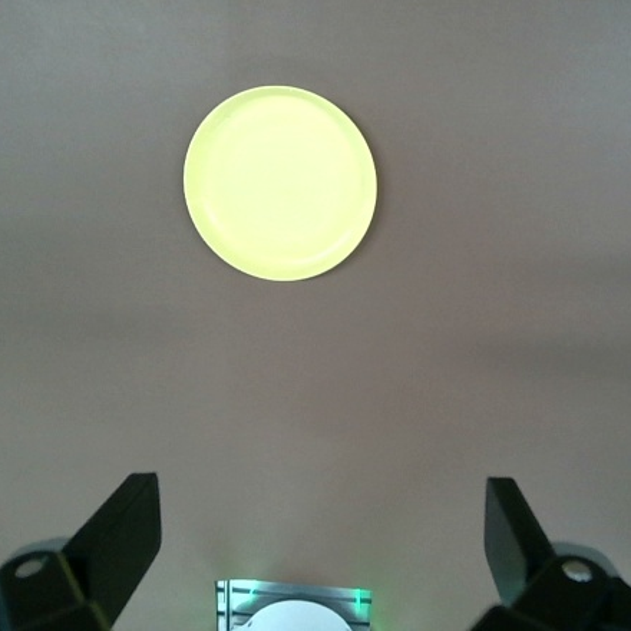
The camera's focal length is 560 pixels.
The TCP reaches the yellow plate at <280, 182> after a tool-frame translation of 7 cm left, 12 cm up and 40 cm forward.
